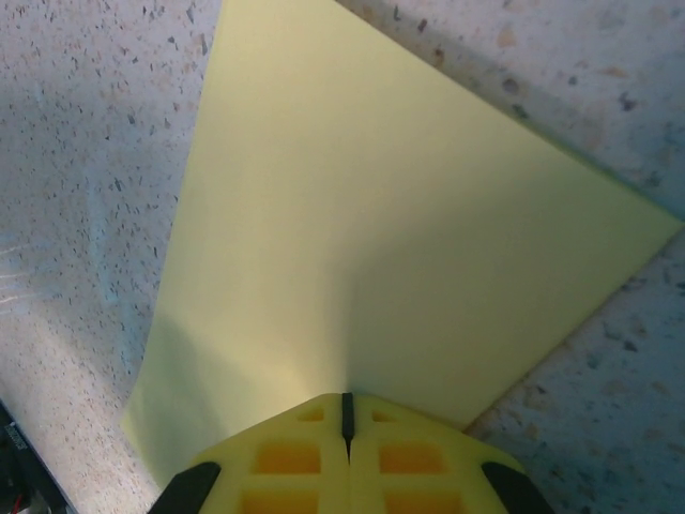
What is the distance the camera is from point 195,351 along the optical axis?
13.6cm

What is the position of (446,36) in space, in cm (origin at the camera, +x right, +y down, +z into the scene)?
(1.6, -3.4, 6.4)

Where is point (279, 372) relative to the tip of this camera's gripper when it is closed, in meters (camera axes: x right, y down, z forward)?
(-0.018, -0.006, 0.016)

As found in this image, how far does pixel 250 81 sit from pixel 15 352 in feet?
1.124

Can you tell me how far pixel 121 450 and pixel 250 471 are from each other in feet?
0.617

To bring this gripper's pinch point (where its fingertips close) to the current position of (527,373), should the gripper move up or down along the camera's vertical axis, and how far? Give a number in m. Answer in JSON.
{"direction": "up", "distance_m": 0.016}

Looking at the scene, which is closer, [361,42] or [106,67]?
[361,42]

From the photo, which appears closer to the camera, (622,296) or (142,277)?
(622,296)

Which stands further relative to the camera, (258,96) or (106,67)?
(106,67)

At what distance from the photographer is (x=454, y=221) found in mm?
70

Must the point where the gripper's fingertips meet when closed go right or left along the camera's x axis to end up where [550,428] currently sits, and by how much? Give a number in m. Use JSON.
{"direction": "right", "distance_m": 0.032}

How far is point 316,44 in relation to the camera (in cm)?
7.9

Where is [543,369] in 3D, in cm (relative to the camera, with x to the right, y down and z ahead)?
(3.1, 1.7, 6.6)

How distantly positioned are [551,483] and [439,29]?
7.6 cm

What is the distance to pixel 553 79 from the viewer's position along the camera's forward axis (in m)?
0.056

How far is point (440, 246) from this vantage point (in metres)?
0.072

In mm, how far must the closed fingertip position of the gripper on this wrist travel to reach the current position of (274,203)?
51

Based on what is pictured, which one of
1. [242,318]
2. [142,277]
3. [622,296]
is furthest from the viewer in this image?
[142,277]

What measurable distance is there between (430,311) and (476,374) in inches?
0.53

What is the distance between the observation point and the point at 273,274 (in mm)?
102

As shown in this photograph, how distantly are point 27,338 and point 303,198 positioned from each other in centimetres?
29.5

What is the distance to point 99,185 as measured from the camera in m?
0.156

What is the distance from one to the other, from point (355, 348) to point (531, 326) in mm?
37

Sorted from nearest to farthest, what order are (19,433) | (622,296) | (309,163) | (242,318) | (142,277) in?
1. (622,296)
2. (309,163)
3. (242,318)
4. (142,277)
5. (19,433)

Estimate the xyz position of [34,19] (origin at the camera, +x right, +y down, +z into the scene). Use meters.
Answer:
(-0.119, -0.093, 0.160)

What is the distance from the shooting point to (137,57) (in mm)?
120

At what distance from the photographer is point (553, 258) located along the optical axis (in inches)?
2.41
